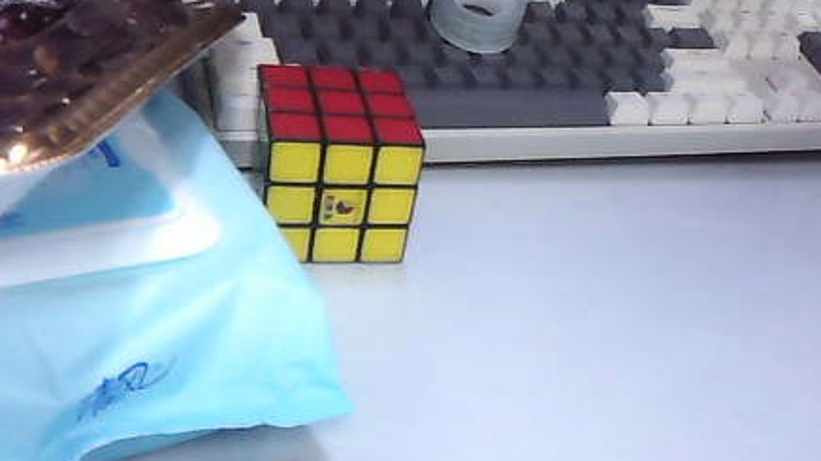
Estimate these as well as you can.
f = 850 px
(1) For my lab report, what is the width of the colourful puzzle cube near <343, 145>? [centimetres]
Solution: 5.5 cm.
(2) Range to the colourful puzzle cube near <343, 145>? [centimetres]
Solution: 29.5 cm.
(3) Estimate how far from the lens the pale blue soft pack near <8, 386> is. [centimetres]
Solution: 21.2 cm.
